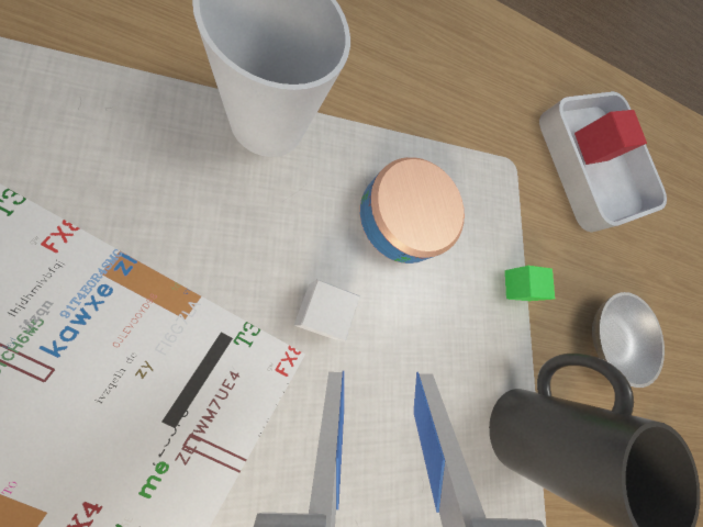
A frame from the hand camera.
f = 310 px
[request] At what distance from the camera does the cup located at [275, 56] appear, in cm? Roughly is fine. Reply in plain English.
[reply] 23 cm from the camera.
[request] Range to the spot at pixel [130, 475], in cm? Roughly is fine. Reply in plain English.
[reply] Around 19 cm.
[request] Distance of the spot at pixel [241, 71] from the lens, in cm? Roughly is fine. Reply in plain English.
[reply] About 16 cm from the camera.
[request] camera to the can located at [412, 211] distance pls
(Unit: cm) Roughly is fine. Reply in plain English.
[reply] Its depth is about 24 cm.
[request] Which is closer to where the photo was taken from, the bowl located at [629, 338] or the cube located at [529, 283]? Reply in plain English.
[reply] The cube, it seems.
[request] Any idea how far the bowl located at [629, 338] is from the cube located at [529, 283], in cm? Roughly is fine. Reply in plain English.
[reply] It's about 17 cm.
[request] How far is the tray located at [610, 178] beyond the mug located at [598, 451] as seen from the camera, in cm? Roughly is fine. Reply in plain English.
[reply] It's 19 cm deeper.
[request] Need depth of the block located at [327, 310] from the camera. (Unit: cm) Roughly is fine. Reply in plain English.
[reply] The camera is 21 cm from the block located at [327, 310].
